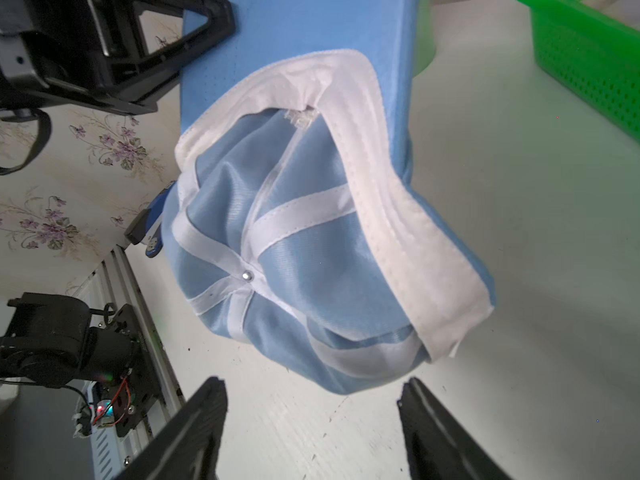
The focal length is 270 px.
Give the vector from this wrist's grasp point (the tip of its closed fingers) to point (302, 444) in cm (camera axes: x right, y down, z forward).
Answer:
(-1.3, 12.5, 15.2)

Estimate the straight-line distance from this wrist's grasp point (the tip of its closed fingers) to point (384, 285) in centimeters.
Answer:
4.4

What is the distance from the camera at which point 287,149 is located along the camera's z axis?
12.3 centimetres

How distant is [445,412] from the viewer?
3.07 inches

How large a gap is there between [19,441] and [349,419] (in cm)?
58.7

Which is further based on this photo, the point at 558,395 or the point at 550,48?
the point at 550,48

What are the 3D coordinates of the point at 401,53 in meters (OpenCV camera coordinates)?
(0.027, -0.059, 0.092)

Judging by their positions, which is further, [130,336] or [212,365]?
[130,336]

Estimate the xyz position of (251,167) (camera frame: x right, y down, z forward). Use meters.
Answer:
(-0.033, -0.032, 0.125)

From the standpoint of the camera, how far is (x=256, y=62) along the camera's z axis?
14.9cm

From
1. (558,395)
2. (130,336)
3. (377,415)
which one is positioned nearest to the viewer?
(558,395)

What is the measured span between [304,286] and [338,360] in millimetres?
30

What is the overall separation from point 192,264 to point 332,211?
8.2 centimetres

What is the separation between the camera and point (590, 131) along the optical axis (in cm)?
26.9

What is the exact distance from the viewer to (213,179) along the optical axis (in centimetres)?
13.1

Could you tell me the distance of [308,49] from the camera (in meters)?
0.13

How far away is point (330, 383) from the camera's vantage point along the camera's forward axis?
0.11m

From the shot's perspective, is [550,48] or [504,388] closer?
[504,388]

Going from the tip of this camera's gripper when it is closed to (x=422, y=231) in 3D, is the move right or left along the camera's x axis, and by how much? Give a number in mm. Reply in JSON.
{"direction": "right", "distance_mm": 37}

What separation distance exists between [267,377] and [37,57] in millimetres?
289

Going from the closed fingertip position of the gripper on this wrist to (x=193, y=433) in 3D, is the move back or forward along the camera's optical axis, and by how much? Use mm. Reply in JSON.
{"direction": "back", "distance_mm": 23}

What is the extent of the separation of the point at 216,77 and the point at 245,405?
11.46 inches

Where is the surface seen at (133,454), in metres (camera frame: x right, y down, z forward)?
(-0.231, 0.247, 0.322)

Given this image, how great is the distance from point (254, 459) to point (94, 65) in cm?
31.6

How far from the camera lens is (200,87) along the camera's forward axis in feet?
0.55

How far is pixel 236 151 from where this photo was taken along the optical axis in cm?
13.0

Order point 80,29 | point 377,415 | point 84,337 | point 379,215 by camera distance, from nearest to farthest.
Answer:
point 379,215
point 80,29
point 377,415
point 84,337
